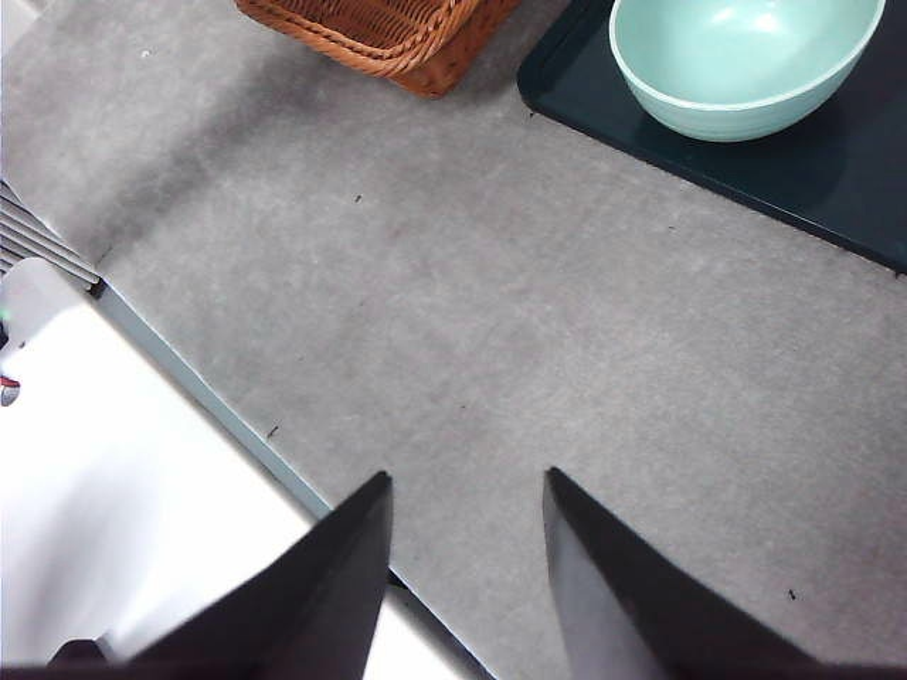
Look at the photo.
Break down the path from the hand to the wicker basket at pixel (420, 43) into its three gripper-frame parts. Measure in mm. 25 left, 96 up, 289 forward
